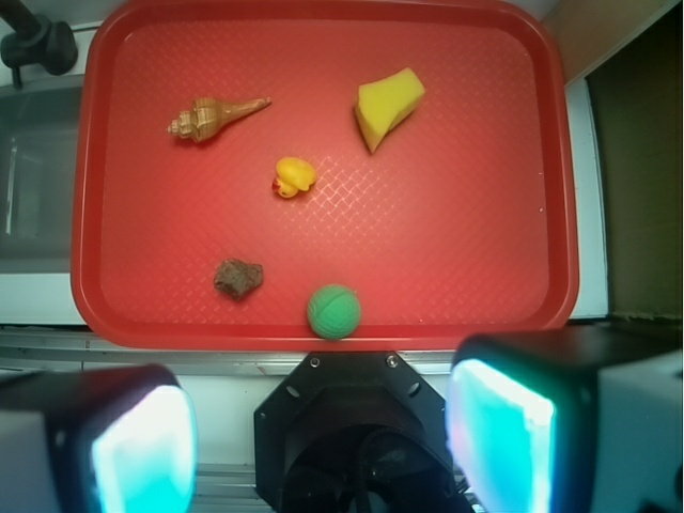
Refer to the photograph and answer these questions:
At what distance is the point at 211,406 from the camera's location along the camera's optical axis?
279 millimetres

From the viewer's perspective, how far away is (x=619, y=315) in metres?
0.291

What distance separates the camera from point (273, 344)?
267 mm

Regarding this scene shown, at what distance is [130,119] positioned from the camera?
0.287 m

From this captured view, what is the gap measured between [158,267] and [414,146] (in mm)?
231

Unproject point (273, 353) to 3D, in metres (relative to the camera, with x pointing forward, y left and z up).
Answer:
(0.276, 0.041, -0.072)

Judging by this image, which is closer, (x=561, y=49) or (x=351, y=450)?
(x=351, y=450)

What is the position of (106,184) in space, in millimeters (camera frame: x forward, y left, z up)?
(283, 181, 64)

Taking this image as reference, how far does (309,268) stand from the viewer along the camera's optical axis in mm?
282

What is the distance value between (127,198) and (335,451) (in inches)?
9.72

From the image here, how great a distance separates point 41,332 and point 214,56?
27.7 centimetres

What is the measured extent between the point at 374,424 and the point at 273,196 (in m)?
0.184

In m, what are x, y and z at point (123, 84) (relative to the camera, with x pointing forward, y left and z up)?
(0.288, 0.172, 0.151)

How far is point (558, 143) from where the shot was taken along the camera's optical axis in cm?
28.5

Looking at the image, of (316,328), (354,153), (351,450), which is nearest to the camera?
(351,450)

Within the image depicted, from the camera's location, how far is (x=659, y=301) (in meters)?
0.254

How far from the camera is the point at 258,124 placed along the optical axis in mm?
288

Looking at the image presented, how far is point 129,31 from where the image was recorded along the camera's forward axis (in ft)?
0.948

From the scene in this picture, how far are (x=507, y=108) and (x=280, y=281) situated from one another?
0.244 m

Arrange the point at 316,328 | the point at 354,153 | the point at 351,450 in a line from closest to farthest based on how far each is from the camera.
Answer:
the point at 351,450
the point at 316,328
the point at 354,153

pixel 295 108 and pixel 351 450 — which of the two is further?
pixel 295 108

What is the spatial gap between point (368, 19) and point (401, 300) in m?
0.243

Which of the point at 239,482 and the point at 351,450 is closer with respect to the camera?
the point at 351,450
